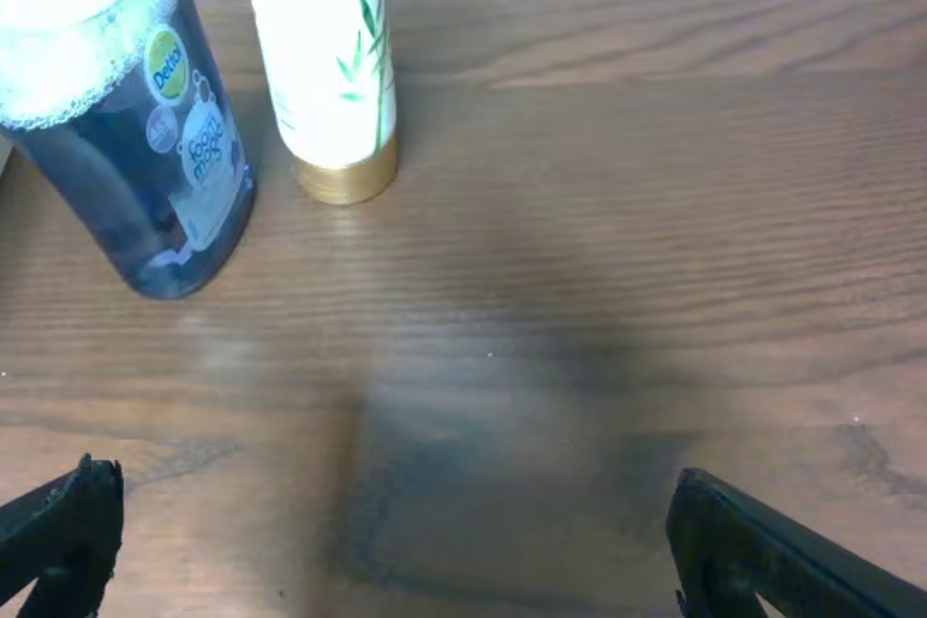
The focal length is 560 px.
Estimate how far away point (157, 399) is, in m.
0.20
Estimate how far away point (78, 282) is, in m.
0.23
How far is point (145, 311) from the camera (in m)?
0.22
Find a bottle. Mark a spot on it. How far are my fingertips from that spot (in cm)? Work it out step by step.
Where the fingertips would meet: pixel (392, 511), depth ~ 9.5 cm
Bottle: pixel (95, 84), depth ~ 15.1 cm
Ahead = object depth - fingertip depth = 15.1 - 9.5 = 5.6 cm
Right of the fingertips ~ -8.1 cm
Down from the fingertips ~ -9.5 cm
Distance = sqrt(ahead**2 + right**2 + down**2) = sqrt(5.6**2 + (-8.1)**2 + (-9.5)**2) = 13.7 cm
